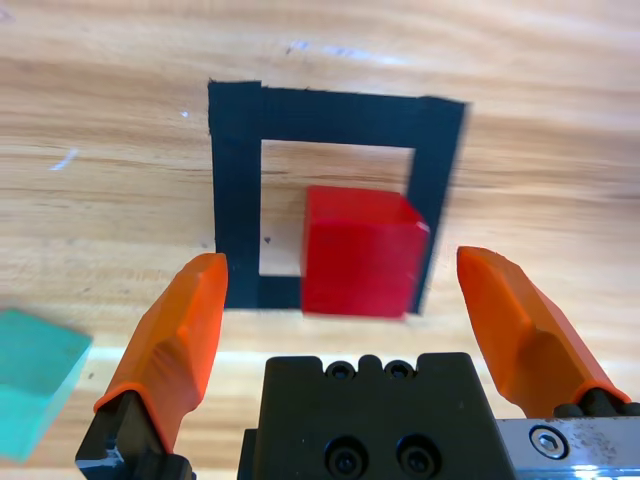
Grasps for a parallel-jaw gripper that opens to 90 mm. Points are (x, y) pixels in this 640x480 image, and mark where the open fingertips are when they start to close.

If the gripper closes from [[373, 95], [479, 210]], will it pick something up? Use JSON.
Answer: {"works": false, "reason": "misses"}

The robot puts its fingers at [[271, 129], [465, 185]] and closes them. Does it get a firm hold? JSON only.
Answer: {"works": false, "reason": "slips"}

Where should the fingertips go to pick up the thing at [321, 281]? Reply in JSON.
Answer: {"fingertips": [[299, 179], [413, 273]]}

